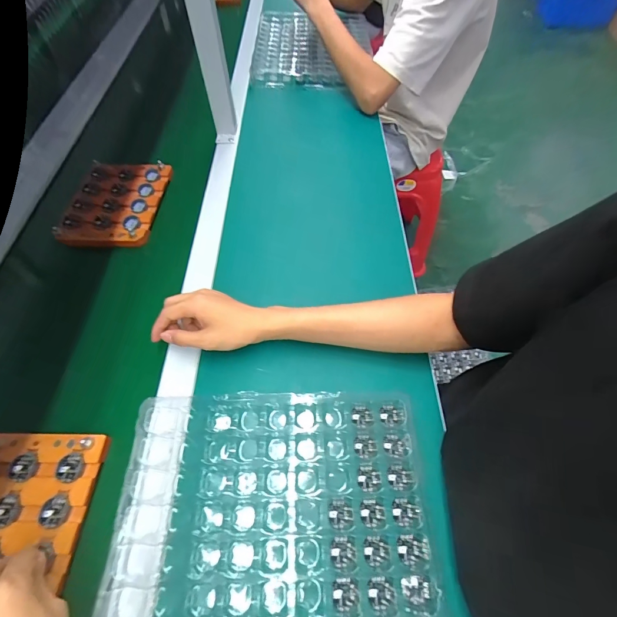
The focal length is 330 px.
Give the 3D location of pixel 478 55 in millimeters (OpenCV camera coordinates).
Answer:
(401, -598, 788)

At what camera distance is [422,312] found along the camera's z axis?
383mm

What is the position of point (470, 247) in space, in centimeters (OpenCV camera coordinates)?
(69.4, -26.1, 142.7)

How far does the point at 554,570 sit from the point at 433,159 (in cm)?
101.6

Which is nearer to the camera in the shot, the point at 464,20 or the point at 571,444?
the point at 571,444

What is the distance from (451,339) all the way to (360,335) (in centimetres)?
10.3

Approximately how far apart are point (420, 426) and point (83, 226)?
584mm

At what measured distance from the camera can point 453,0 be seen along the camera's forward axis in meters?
0.62

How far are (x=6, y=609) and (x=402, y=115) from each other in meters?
1.01

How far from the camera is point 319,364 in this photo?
16.50 inches

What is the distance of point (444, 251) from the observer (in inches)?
55.70

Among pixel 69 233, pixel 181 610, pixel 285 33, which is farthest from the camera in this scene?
pixel 285 33

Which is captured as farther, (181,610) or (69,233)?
(69,233)

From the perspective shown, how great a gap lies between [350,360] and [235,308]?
156 mm

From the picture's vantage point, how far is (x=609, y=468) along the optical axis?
17.6cm

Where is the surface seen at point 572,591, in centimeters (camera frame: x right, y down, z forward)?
(14.1, 15.1, 17.8)

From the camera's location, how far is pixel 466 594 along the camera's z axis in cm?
27.7

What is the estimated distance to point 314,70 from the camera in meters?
0.76

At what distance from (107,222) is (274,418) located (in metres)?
0.42

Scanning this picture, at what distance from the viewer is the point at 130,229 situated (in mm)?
533

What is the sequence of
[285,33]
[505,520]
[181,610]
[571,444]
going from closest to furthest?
[571,444] → [505,520] → [181,610] → [285,33]

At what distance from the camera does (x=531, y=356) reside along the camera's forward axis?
0.830 feet

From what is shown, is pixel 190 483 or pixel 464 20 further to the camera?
pixel 464 20
